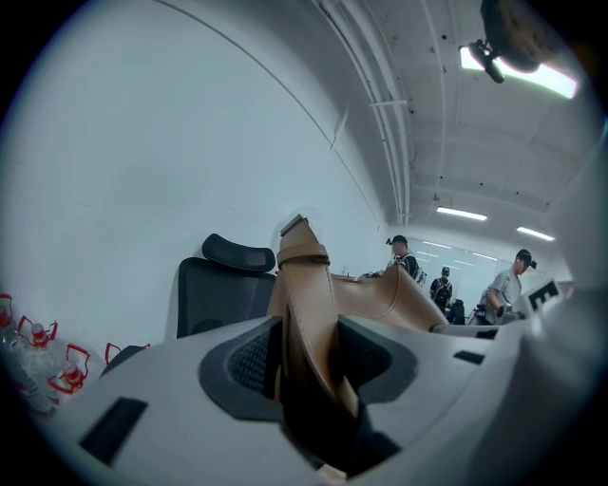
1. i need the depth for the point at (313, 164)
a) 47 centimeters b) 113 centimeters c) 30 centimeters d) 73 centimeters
b
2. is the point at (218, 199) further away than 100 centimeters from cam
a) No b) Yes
a
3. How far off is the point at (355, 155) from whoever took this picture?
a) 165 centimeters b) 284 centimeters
a
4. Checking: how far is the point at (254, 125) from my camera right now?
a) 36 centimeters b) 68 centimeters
b
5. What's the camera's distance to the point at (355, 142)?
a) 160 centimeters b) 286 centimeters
a
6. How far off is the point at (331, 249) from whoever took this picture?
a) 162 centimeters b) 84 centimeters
a
